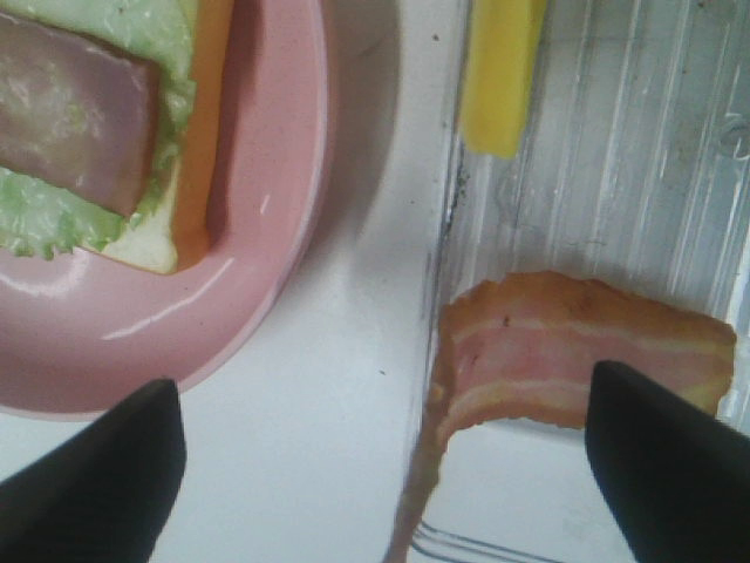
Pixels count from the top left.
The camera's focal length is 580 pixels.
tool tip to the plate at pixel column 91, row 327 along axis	8 cm
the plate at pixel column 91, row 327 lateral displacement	10 cm to the left
